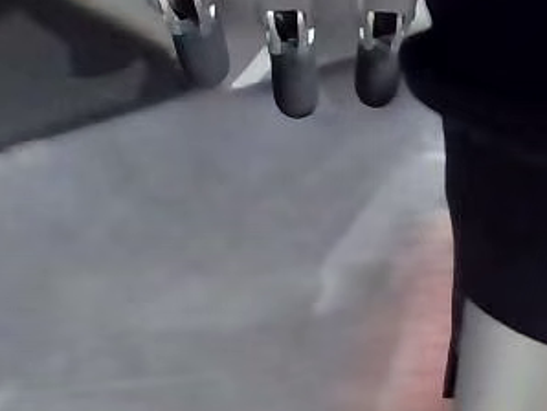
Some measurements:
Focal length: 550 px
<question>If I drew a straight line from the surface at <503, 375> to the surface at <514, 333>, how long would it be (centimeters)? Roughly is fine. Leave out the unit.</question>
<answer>1</answer>
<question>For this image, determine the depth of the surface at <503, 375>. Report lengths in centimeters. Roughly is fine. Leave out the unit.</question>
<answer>8</answer>
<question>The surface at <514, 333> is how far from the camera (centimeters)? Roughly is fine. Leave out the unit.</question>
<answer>7</answer>
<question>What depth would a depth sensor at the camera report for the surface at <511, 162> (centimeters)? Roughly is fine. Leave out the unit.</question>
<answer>6</answer>
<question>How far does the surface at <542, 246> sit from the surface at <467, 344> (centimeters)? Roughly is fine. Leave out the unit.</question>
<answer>3</answer>
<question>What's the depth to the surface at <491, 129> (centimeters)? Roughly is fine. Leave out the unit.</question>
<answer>6</answer>
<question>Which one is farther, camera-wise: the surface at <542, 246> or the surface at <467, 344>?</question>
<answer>surface at <467, 344></answer>
